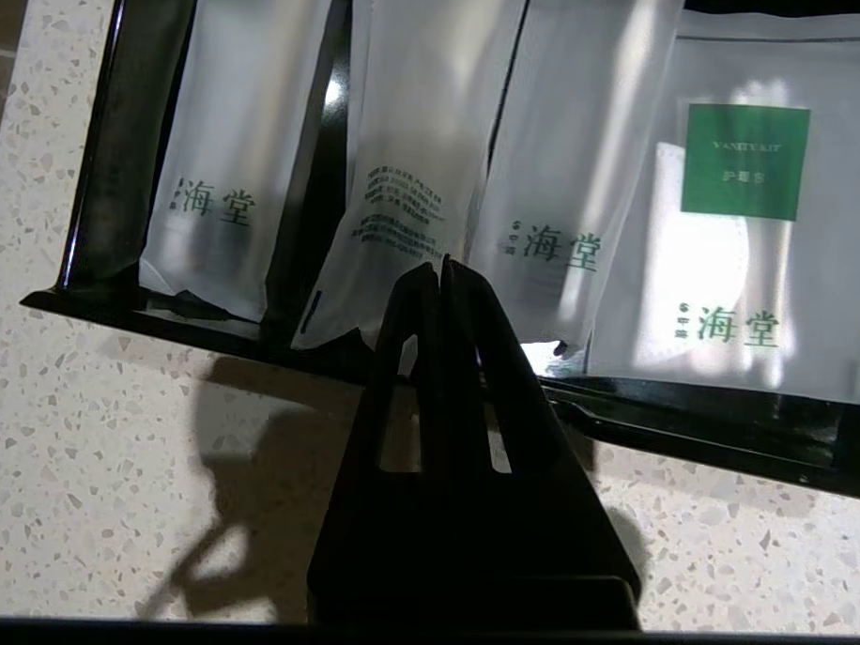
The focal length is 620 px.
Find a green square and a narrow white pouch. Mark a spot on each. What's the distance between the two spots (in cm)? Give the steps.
Green square: pixel (745, 141), depth ~ 15.2 cm
Narrow white pouch: pixel (261, 5), depth ~ 16.0 cm
Difference in the image plane ~ 12.9 cm
Depth difference = 16.0 - 15.2 = 0.8 cm
Straight-line distance = sqrt(difference in the image plane**2 + depth difference**2) = sqrt(12.9**2 + 0.8**2) = 12.9 cm
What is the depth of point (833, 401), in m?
0.155
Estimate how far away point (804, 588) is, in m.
0.173
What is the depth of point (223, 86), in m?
0.161
